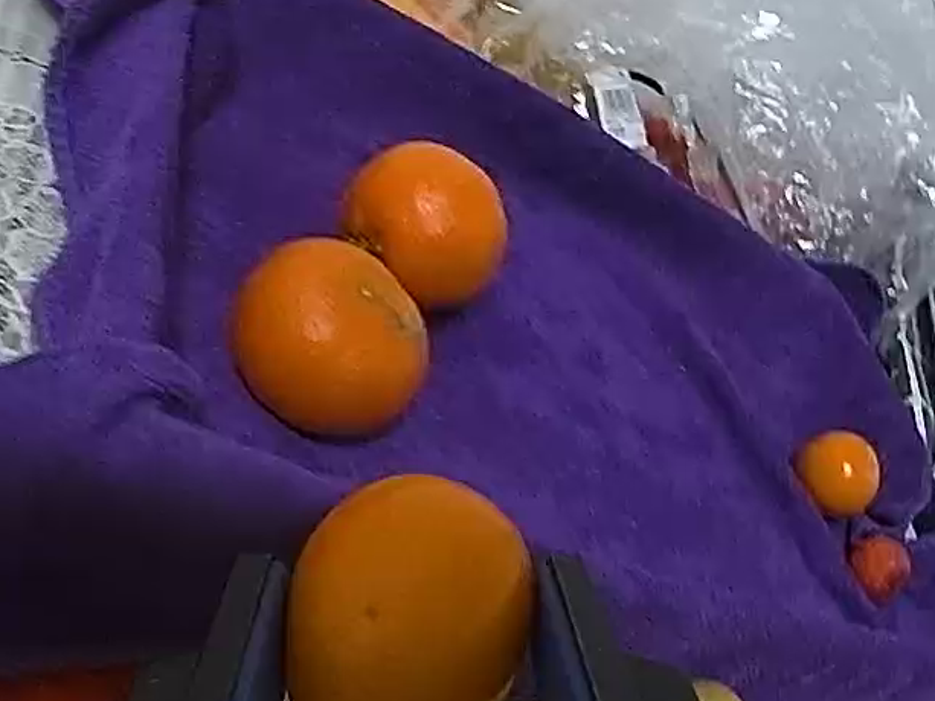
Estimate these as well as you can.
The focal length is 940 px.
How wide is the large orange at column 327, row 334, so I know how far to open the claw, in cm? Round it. Around 4 cm across.
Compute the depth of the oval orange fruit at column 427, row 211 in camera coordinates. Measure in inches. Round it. Depth: 9 in.
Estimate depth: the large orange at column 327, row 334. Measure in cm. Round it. Roughly 18 cm from the viewpoint.
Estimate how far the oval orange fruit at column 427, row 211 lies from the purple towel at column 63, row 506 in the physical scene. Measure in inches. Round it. approx 5 in
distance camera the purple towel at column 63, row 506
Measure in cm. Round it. Roughly 12 cm.
